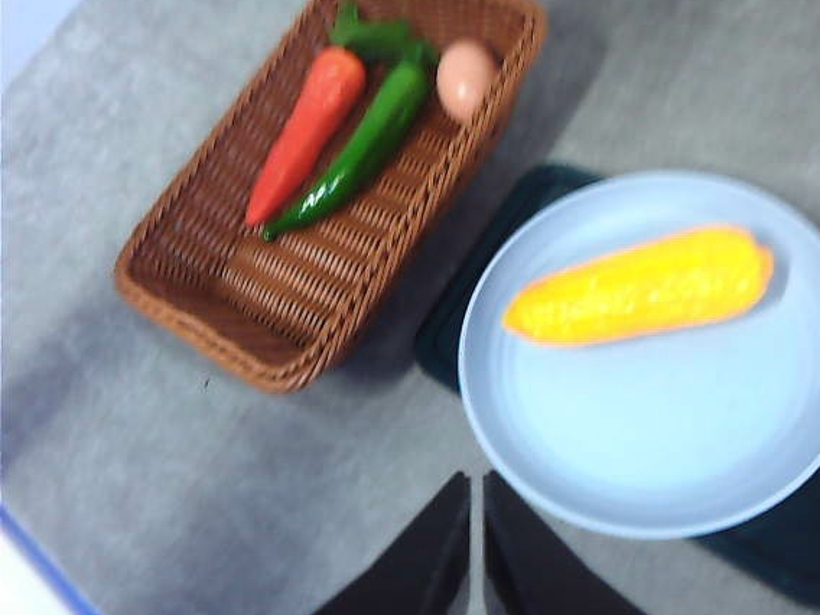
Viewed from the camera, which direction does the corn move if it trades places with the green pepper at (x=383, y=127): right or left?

left

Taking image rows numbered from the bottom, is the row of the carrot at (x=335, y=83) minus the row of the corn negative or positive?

positive

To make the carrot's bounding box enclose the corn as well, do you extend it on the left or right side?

right

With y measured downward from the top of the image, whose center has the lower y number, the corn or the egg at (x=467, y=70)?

the egg

